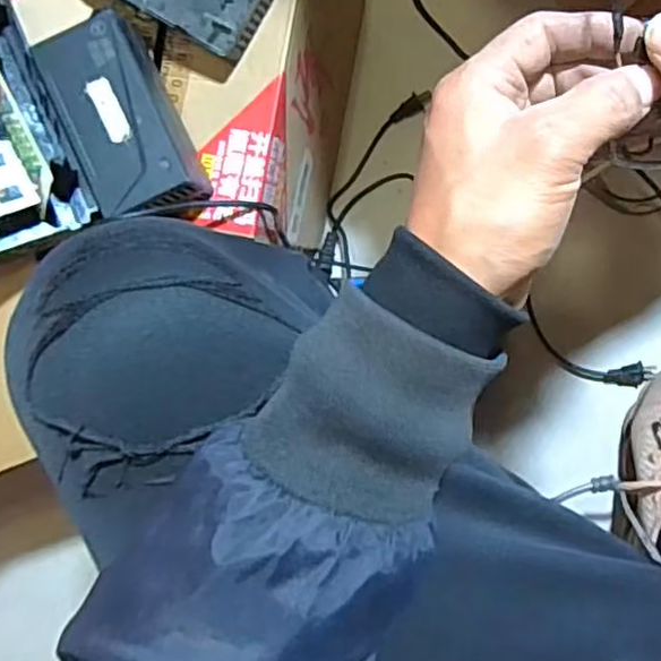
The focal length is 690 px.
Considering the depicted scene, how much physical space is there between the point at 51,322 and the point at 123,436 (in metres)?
0.06

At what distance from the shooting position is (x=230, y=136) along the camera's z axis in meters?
0.56

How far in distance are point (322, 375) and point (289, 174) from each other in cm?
39.6

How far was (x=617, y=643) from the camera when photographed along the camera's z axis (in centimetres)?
34.4

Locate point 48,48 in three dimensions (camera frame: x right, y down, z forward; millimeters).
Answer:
(-207, -215, 525)

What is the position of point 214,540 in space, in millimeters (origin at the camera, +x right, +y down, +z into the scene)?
(-35, 66, 261)

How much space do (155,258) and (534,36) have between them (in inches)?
7.38

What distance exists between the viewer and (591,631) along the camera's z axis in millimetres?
345

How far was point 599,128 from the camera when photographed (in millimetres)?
229

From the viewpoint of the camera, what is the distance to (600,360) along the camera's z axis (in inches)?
30.13

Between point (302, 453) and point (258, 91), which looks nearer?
point (302, 453)

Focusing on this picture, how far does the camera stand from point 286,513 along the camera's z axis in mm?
261

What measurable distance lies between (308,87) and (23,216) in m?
0.26

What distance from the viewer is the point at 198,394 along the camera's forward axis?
31.4cm

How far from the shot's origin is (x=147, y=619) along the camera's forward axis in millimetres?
278

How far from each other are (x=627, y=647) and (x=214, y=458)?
22.0 centimetres

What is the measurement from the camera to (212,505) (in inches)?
10.57

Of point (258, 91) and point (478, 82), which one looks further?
point (258, 91)

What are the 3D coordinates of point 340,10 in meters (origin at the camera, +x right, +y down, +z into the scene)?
(0.011, -0.339, 0.689)

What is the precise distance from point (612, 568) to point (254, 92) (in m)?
0.42
